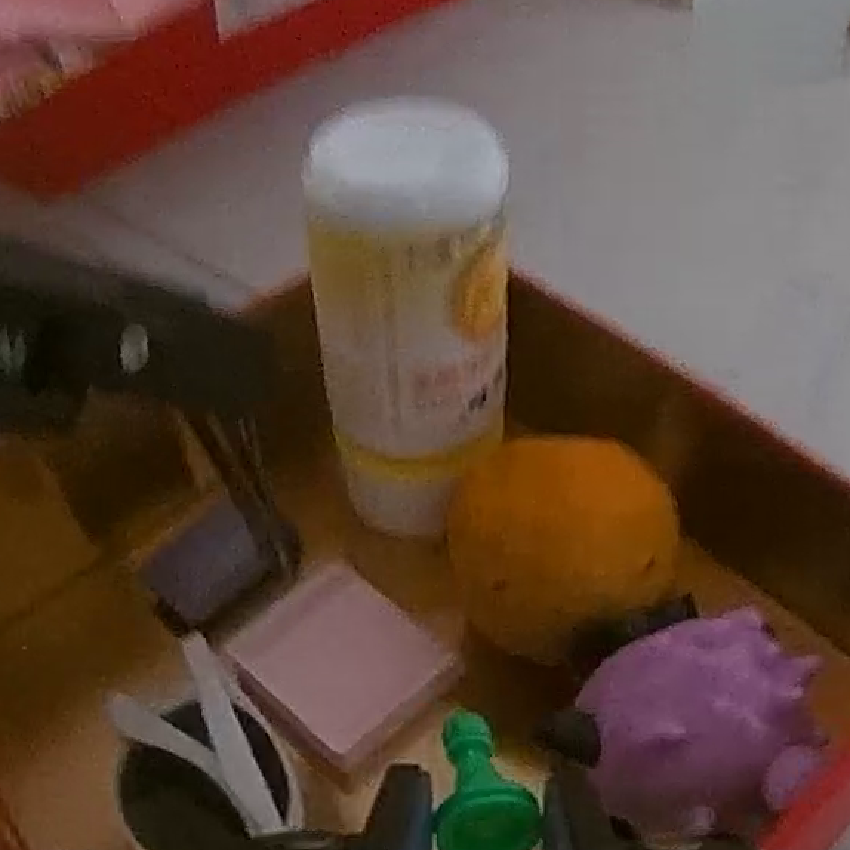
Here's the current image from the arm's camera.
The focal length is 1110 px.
Give me the direct distance from the purple spiky toy at [707, 738] to the green pawn at [484, 824]. No need to be exact. Tell me briefly. Just about 3 inches.
Would the white-and-yellow bottle at [403, 182] go between two walls 3 inches apart? Return a boolean. True
Next: the white-and-yellow bottle at [403, 182] or the green pawn at [484, 824], which is closer to the camera? Tell me briefly. The green pawn is closer to the camera.
